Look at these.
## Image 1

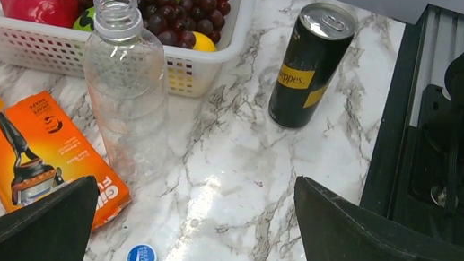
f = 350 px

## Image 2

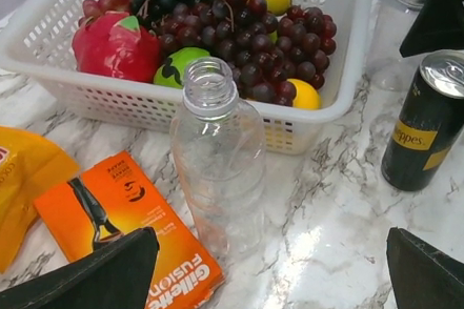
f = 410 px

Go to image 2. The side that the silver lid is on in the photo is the right.
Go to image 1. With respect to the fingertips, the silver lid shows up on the right side of the frame.
